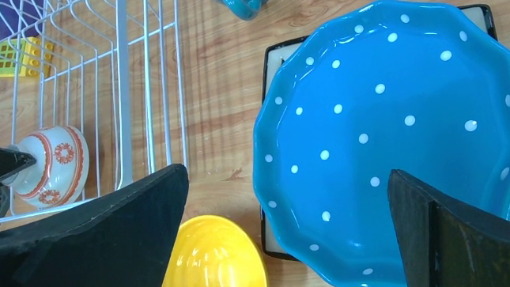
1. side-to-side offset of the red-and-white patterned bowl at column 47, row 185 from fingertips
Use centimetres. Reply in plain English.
30.1 cm to the left to line up with the red-and-white patterned bowl at column 47, row 185.
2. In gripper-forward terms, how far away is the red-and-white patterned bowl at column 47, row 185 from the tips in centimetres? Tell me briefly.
About 12.9 cm.
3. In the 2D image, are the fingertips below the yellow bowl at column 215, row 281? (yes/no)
No.
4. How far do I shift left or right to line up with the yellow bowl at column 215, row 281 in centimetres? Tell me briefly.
Roughly 7.8 cm to the left.
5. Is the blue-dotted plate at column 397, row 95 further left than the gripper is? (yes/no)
No
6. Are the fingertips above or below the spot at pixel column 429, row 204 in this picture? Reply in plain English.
In the picture, the fingertips are above the spot at pixel column 429, row 204.
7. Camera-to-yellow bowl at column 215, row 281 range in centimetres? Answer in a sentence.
The camera is 33.7 cm from the yellow bowl at column 215, row 281.
